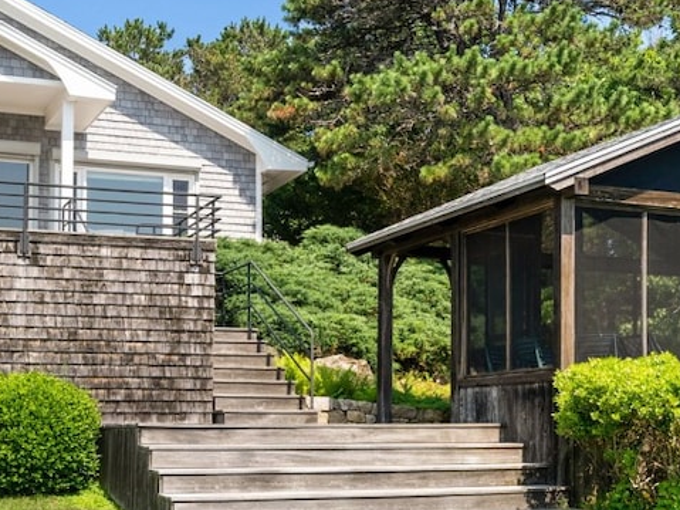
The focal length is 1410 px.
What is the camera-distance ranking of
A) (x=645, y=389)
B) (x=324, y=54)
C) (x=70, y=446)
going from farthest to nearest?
(x=324, y=54) > (x=70, y=446) > (x=645, y=389)

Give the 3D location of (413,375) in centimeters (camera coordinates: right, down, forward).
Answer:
(109, 178, 2128)

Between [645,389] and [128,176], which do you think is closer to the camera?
[645,389]

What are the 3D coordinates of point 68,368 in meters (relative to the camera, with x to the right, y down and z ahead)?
(-3.06, 1.28, 16.05)

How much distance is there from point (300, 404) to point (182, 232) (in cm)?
495

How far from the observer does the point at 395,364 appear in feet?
70.4

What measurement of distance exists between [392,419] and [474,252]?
322 centimetres

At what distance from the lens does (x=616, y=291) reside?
43.5 feet

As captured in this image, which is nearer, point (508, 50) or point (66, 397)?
point (66, 397)

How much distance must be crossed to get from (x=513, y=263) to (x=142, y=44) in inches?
1230

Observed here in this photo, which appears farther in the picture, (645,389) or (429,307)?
(429,307)

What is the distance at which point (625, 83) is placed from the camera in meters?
27.6

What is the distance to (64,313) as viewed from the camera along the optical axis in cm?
1608

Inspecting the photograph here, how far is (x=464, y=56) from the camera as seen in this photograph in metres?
24.6

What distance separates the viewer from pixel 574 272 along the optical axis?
1307 cm

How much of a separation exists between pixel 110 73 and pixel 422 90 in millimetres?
5415

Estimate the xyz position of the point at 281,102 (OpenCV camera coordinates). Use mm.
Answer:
(-1166, -3047, 28210)

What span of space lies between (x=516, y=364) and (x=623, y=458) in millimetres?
2637

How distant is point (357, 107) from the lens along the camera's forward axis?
2507 centimetres

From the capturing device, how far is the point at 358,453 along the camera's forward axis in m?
13.0

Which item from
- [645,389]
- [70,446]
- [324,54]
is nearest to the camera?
[645,389]

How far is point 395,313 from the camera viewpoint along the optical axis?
21.6 metres

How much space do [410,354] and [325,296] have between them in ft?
5.71
